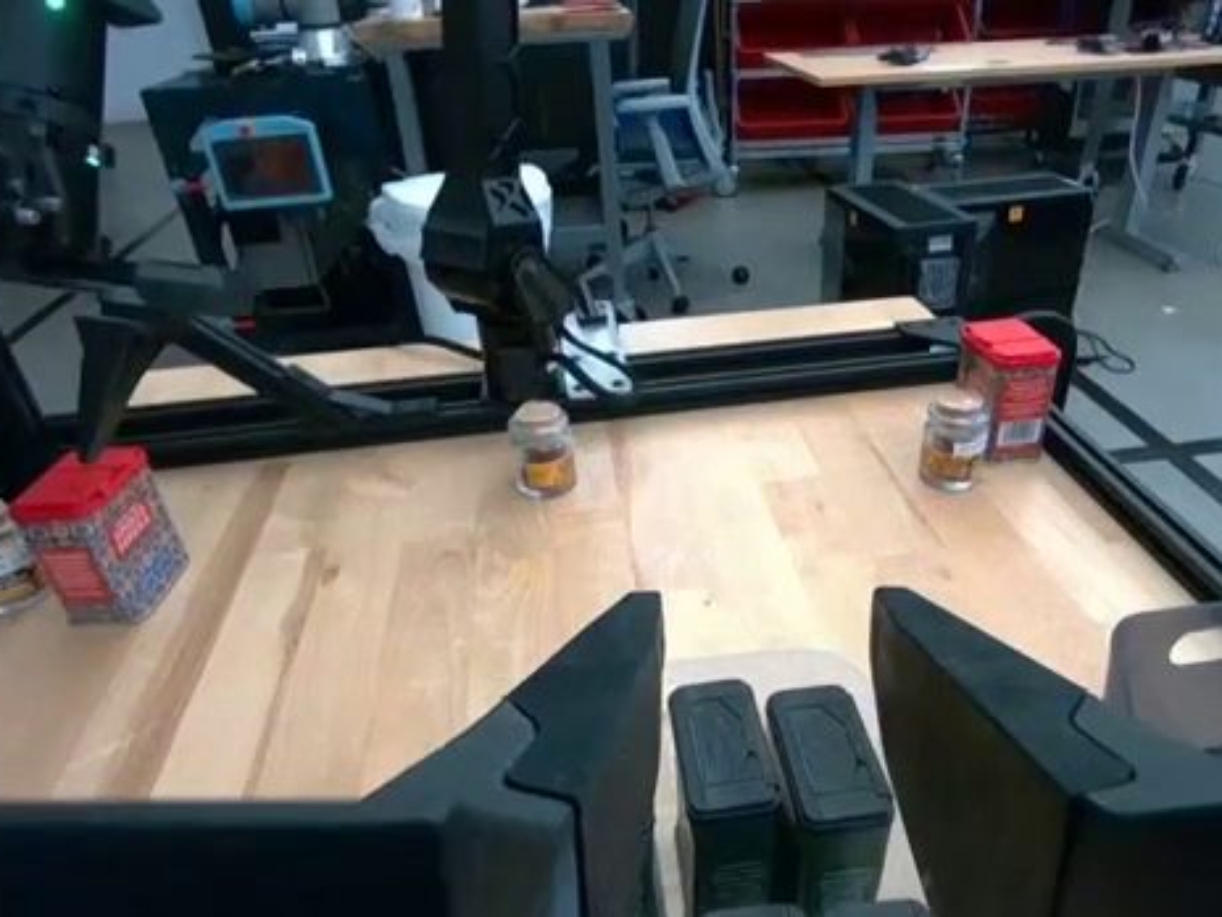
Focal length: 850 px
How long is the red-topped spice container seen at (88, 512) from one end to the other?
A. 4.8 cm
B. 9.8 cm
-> B
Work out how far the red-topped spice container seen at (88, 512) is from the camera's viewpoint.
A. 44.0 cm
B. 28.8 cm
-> A
